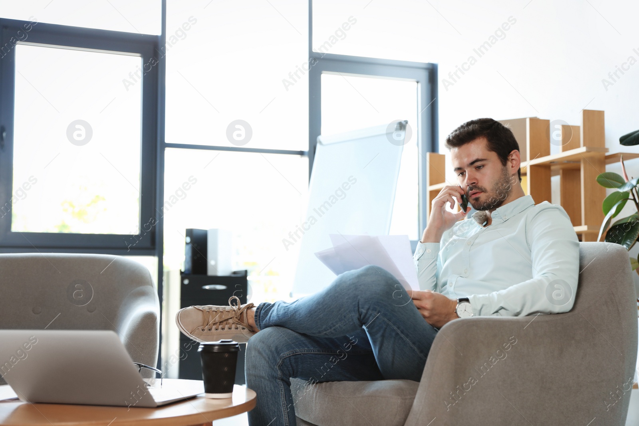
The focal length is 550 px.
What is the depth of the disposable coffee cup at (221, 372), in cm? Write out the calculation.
Edge pixels: (220, 340), (220, 398)
Real span ≈ 12.2 cm
Span in the image = 398 − 340 = 58 px
Distance from the camera = focal length × real span / span in the image = 550 × 12.2 / 58 = 115.7 cm
